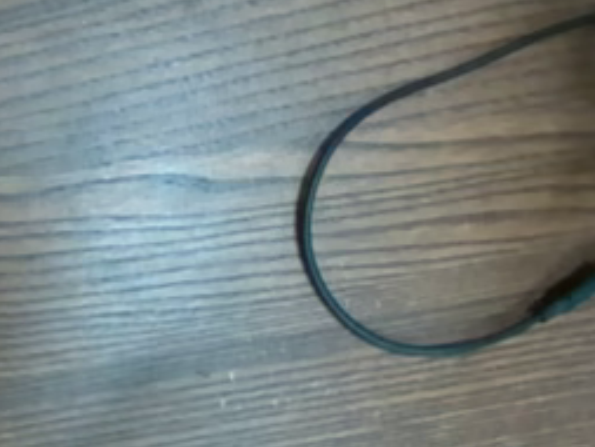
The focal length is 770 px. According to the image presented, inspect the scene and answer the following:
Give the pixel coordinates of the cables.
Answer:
[304, 231]

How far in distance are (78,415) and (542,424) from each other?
188 millimetres

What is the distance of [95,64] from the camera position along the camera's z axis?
282 millimetres

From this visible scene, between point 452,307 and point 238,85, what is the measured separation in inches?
4.85

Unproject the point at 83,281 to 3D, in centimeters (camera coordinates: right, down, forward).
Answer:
(-7.9, 2.1, 27.5)

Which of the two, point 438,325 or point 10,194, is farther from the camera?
point 438,325

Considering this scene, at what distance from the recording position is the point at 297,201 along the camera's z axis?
11.98 inches

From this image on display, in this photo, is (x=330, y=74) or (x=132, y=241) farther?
(x=330, y=74)

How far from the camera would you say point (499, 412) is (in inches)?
12.83

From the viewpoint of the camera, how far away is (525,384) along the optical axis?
330 mm

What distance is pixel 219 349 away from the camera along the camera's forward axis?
290mm

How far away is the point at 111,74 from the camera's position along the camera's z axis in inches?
11.17

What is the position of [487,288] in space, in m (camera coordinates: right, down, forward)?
(0.075, 0.026, 0.328)

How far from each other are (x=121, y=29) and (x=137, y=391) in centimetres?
13.7

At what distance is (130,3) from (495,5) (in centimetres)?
15.3

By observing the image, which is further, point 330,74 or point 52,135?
point 330,74

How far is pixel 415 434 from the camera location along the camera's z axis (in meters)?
0.313

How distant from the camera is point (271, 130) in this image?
0.993 feet
